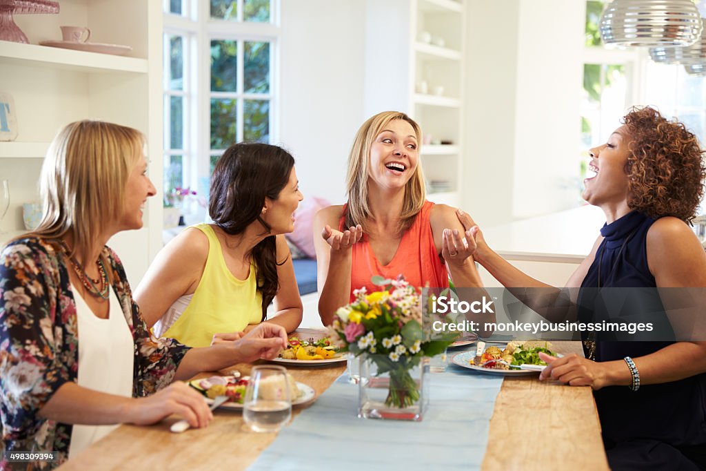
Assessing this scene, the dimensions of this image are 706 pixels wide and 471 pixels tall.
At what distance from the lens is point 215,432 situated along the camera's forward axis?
1400 millimetres

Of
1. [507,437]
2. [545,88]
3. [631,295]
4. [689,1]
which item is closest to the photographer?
[507,437]

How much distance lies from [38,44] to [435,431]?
271cm

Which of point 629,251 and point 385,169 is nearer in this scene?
point 629,251

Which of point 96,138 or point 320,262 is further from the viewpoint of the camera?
point 320,262

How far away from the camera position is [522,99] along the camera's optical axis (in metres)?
6.93

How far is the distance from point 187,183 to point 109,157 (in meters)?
4.06

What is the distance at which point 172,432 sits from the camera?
4.53 feet

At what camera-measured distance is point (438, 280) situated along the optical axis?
262cm

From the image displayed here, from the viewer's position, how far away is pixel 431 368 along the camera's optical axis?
1875mm

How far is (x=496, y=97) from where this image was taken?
22.7 ft

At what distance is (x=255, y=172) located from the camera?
86.9 inches

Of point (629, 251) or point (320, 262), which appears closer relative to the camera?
point (629, 251)

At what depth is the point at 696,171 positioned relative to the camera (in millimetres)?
2008

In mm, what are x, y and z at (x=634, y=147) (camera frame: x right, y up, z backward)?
(749, 234, -2057)

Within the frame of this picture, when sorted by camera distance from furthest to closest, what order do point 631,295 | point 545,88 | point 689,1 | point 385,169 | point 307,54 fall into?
point 545,88, point 307,54, point 689,1, point 385,169, point 631,295

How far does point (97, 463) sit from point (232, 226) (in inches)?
40.9

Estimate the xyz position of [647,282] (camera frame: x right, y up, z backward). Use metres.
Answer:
(0.75, -0.12, -1.97)

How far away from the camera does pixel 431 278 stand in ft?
8.45

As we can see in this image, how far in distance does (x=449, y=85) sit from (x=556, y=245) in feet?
12.4

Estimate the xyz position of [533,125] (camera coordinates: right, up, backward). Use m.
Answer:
(1.65, 1.00, -7.04)

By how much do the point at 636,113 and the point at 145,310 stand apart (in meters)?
1.44

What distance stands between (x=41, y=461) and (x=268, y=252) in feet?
3.14
